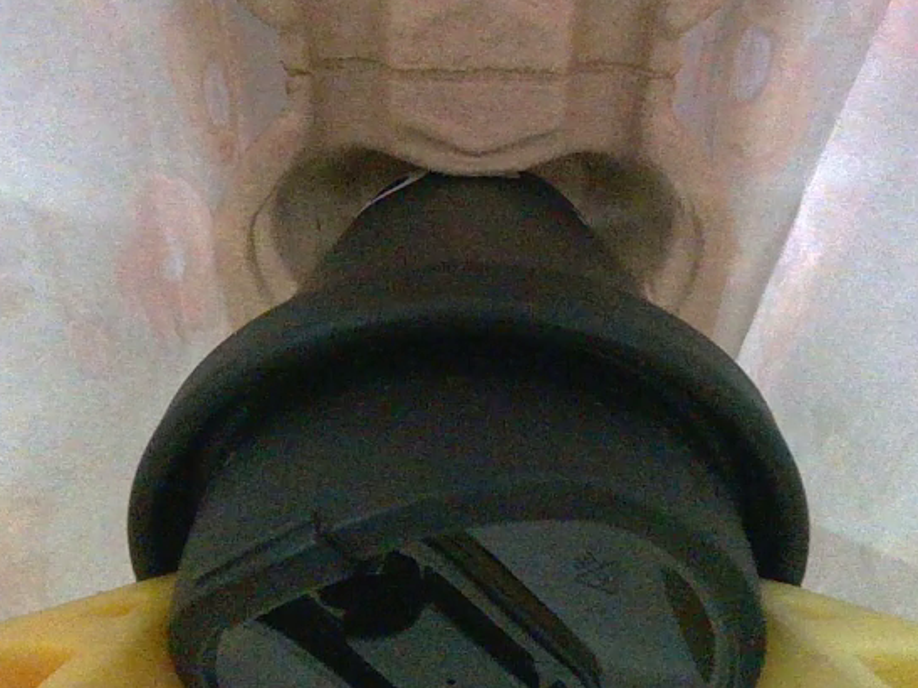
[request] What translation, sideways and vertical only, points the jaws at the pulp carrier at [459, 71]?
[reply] Jog 0.1 cm to the left and 6.8 cm up.
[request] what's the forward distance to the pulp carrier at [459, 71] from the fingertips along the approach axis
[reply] Around 5.9 cm forward.
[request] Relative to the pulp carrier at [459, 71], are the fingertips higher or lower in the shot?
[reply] In the shot, the fingertips appear lower than the pulp carrier at [459, 71].
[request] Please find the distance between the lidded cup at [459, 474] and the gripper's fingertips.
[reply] 4.0 cm, roughly.
